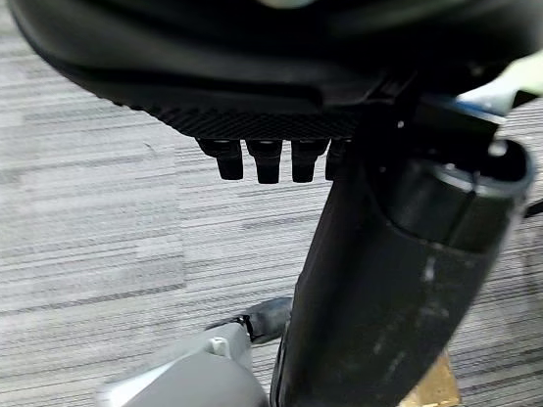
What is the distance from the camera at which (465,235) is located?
4.4 centimetres

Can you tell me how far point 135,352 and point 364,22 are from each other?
644 mm

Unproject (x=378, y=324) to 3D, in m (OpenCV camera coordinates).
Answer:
(0.020, 0.023, 0.054)

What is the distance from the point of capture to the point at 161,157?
68.4 centimetres

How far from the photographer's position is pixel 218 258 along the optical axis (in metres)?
0.604

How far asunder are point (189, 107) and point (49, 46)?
2.4 centimetres

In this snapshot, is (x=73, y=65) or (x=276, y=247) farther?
(x=276, y=247)

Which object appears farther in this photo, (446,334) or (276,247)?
(276,247)

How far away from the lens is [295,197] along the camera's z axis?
2.132 ft

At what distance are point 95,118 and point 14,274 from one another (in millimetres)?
359

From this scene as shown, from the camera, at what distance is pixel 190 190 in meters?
0.656

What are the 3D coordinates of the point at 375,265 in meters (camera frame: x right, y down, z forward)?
(0.018, 0.011, 0.050)

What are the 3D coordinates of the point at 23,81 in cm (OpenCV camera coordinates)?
(-57.5, -28.2, 75.0)

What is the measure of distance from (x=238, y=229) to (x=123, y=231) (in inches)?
9.03

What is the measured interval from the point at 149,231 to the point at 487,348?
0.711 metres

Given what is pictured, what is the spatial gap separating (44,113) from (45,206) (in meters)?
0.229

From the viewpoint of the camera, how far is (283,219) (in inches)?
24.85

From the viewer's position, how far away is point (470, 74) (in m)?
0.048

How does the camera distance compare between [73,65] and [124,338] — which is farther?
[124,338]

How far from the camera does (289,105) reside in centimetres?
5.9

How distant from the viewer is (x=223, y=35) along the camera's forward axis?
0.046m
